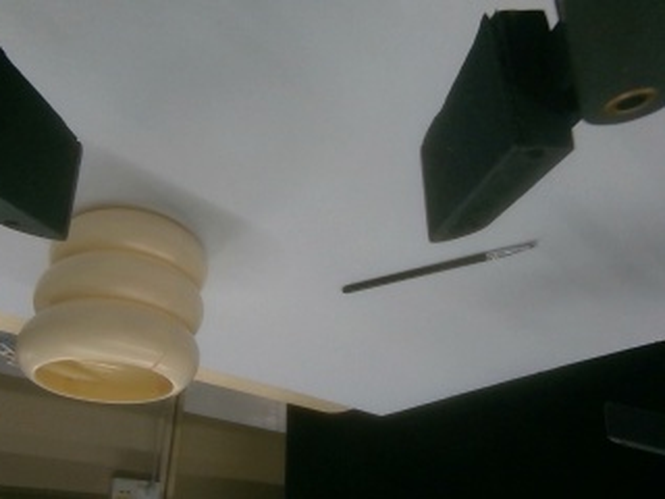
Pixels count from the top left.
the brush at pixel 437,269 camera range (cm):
36.3
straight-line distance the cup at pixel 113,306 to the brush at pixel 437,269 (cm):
23.9
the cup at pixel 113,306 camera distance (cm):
23.1
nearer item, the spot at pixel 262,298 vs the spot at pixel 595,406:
spot at pixel 262,298
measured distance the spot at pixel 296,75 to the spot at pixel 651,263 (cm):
33.5
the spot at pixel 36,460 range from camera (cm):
105.0
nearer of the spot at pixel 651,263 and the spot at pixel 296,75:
spot at pixel 296,75
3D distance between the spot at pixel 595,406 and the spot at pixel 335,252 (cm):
59.3
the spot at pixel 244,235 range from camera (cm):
31.1
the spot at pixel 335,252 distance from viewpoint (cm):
33.6
